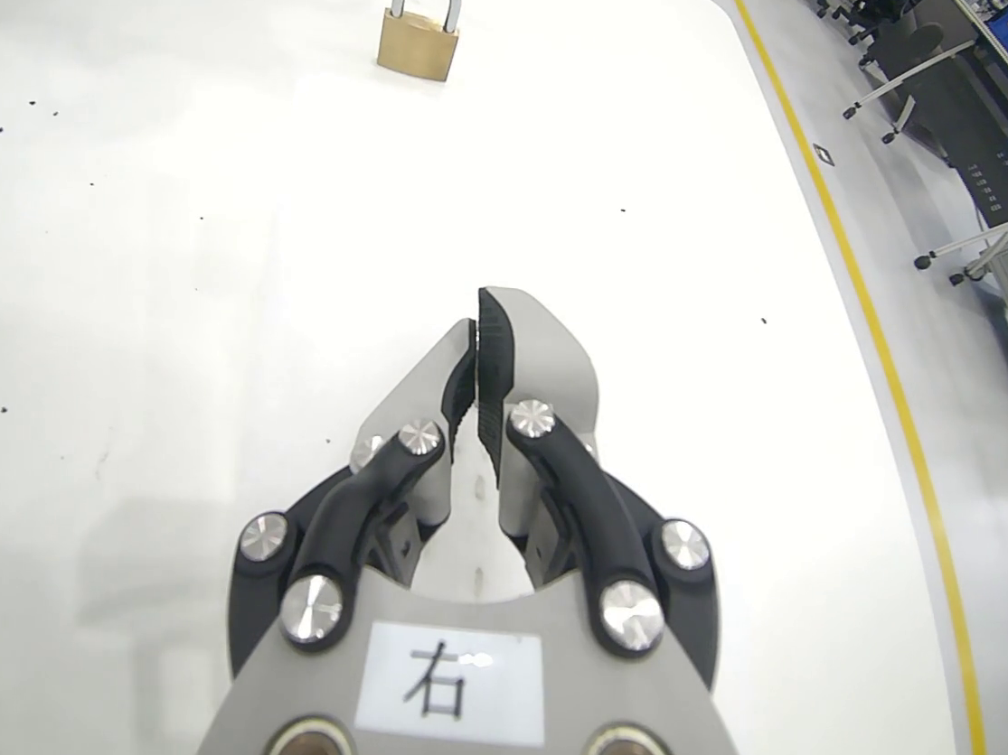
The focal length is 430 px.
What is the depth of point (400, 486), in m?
0.076
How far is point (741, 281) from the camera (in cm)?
28.5
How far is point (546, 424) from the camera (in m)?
0.081
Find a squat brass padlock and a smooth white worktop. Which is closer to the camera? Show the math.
Squat brass padlock: pixel (419, 33), depth ~ 25.1 cm
Smooth white worktop: pixel (143, 222), depth ~ 18.5 cm
Depths: 18.5 < 25.1
Answer: smooth white worktop
